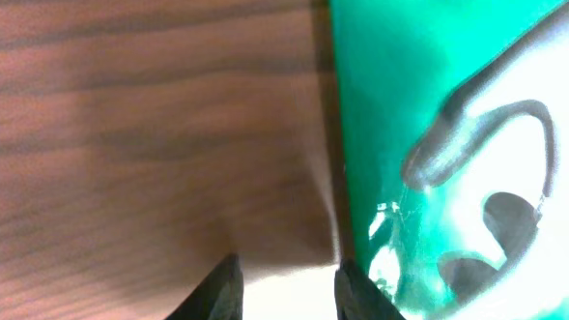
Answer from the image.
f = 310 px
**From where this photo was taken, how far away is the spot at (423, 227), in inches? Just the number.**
3.5

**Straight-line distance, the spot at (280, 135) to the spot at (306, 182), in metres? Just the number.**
0.016

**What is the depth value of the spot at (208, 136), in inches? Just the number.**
3.6

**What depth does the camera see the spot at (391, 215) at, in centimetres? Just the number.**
8.9

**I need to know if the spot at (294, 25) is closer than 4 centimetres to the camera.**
No.

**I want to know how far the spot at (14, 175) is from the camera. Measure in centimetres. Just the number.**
8.8

